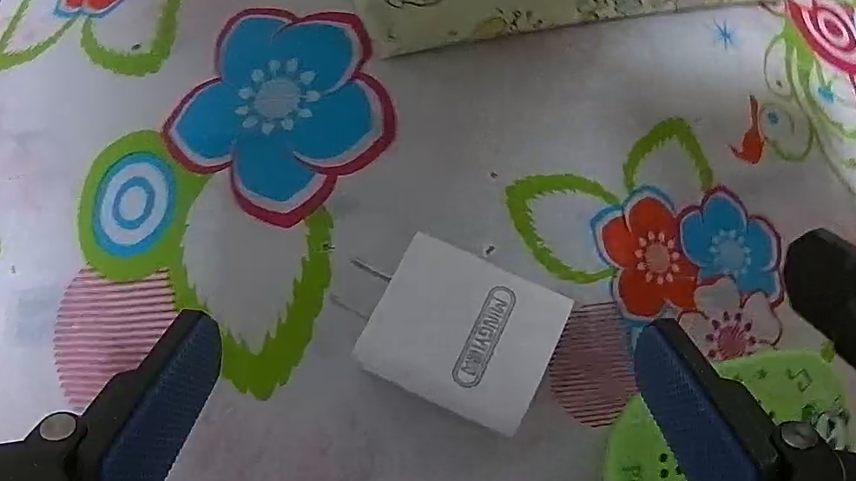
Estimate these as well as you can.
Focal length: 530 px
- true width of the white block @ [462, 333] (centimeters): 4.6
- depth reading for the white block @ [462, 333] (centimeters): 12.7
